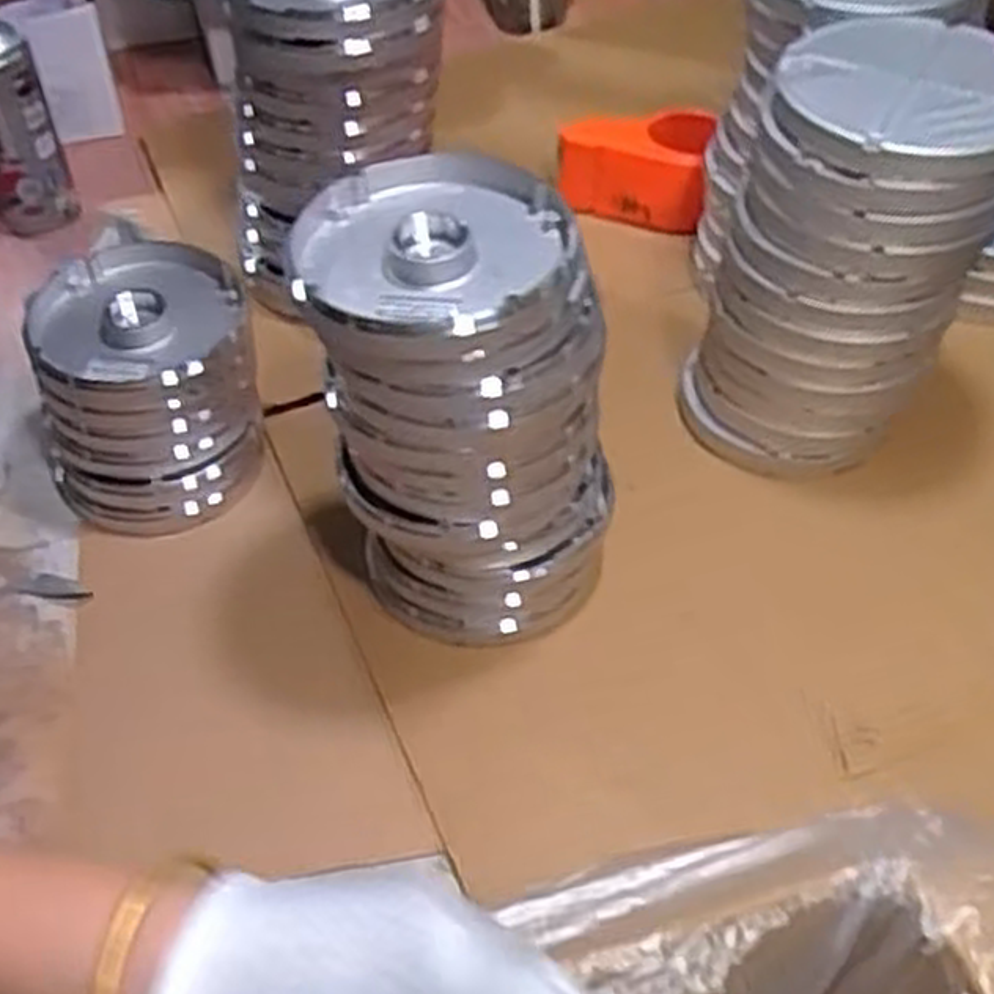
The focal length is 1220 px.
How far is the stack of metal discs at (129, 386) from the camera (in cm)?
79.9
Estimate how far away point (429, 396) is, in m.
0.60
